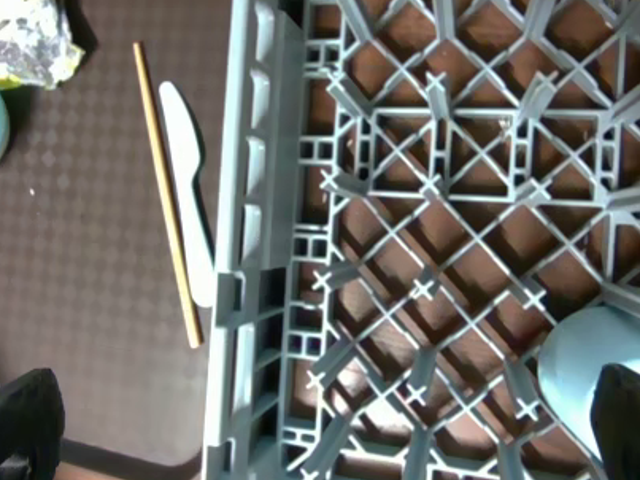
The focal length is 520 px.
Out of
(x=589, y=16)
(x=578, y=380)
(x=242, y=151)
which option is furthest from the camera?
(x=589, y=16)

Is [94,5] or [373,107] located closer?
[373,107]

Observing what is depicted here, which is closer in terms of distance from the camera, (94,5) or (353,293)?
(353,293)

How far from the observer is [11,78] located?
1.332 ft

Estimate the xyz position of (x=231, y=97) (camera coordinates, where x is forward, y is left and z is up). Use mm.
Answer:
(278, 48, 77)

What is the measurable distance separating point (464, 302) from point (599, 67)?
0.169 metres

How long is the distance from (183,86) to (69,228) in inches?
5.88

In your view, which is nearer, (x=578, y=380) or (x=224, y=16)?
(x=578, y=380)

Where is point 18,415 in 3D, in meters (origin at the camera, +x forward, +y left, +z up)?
(0.082, 0.047, -0.028)

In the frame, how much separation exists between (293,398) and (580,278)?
0.209m

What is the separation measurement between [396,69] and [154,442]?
12.97 inches

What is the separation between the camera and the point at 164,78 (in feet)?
1.300

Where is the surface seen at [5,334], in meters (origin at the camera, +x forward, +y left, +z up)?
(0.440, 0.265, -0.079)

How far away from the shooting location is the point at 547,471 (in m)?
0.328

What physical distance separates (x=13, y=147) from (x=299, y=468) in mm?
349

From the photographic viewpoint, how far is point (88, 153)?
416 mm

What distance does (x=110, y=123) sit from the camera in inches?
16.16

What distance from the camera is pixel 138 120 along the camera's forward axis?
0.403 m

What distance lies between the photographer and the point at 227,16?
1.250 ft

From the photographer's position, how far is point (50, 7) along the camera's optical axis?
15.79 inches

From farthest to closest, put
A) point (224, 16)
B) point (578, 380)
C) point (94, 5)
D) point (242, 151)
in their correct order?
point (94, 5) → point (224, 16) → point (242, 151) → point (578, 380)

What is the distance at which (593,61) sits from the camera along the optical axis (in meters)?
0.309

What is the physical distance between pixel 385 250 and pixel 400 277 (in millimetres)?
21
